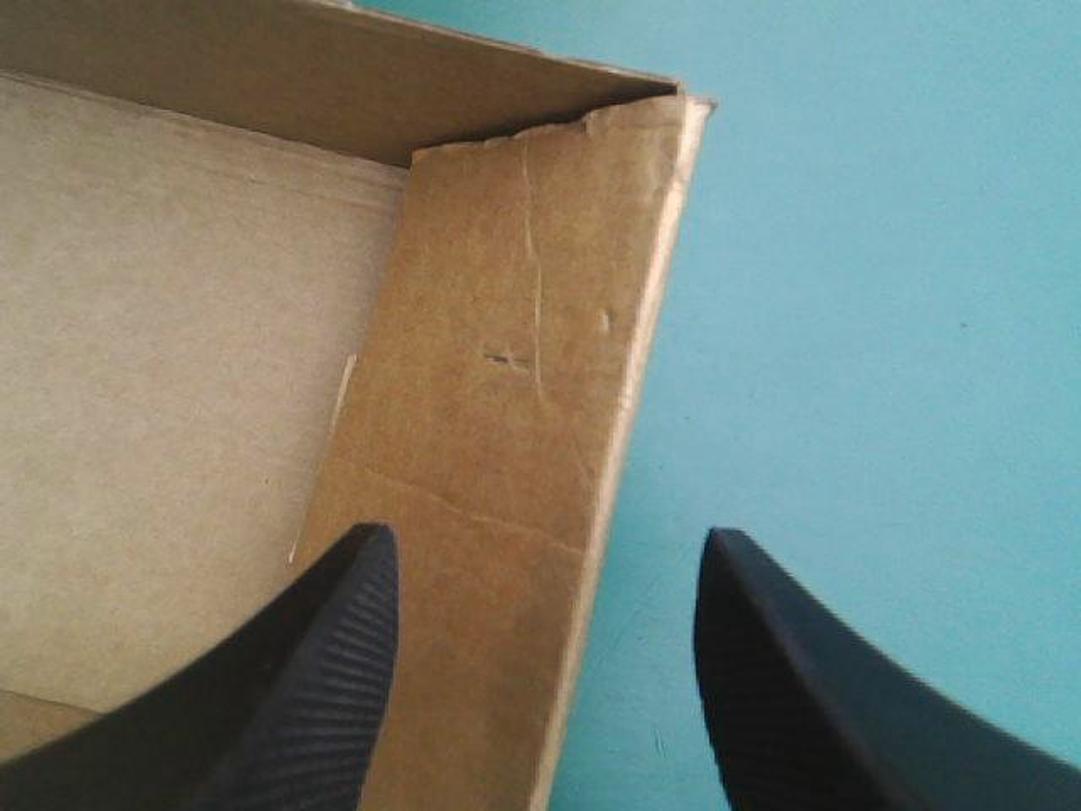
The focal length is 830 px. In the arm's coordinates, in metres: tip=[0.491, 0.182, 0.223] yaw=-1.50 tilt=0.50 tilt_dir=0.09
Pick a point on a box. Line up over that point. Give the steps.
Box: pixel (335, 254)
Spot straight below the gripper: (543, 534)
Offset right in the image ~ -0.065 m
Offset up in the image ~ 0.084 m
Image right, in the arm's axes = (cos(yaw), sin(yaw)) = (cos(-1.50), sin(-1.50)) = (0.071, -0.997)
Image up, in the arm's axes = (-sin(yaw), cos(yaw)) = (0.997, 0.071)
Move = offset right * image right + offset up * image up = -0.065 * (0.071, -0.997) + 0.084 * (0.997, 0.071) = (0.079, 0.071) m
Goal = tip + move = (0.491, 0.182) + (0.079, 0.071) = (0.570, 0.253) m
Length of the move = sqrt(0.079**2 + 0.071**2) = 0.106 m
Lined up before moving (within 0.02 m)? 0.106 >= 0.02, so no
